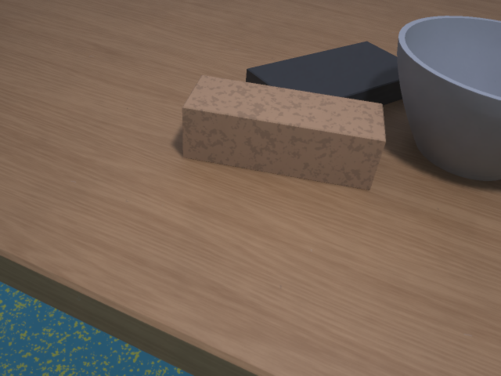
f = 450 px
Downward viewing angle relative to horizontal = 40 deg
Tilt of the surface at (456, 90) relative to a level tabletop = 80 deg
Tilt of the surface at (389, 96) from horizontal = 90 deg
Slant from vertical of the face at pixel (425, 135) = 29 deg
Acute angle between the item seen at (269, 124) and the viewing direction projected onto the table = 83 deg
